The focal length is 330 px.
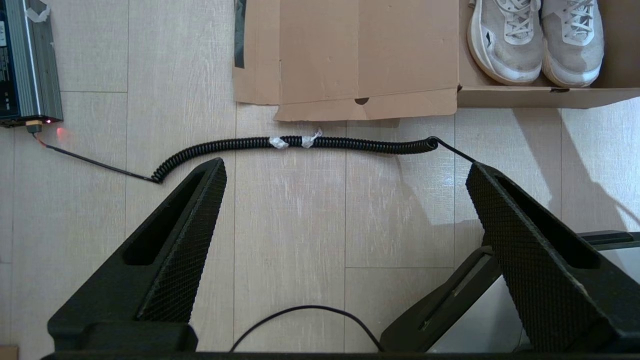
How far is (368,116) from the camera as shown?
54.6 cm

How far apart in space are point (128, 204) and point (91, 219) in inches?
3.11

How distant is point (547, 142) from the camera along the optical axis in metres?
0.61

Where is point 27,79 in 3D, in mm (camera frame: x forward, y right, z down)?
(559, -511, -182)

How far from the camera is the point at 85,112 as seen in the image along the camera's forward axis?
0.61 m

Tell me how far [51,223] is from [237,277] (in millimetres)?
375

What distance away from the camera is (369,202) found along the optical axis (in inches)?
24.12

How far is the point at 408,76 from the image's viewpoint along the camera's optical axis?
1.716ft

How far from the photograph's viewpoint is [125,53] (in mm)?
614

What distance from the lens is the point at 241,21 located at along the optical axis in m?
0.61

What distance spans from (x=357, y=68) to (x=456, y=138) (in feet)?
0.76

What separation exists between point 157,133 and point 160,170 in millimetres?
73

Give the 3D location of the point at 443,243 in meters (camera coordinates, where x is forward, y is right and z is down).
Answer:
(0.611, 0.234, 0.112)

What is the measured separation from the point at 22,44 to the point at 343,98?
0.56m

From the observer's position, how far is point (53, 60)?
0.60m

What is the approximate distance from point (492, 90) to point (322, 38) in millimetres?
303

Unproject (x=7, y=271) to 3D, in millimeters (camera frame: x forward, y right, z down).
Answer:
(617, -602, 170)

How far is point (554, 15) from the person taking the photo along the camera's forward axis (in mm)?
553
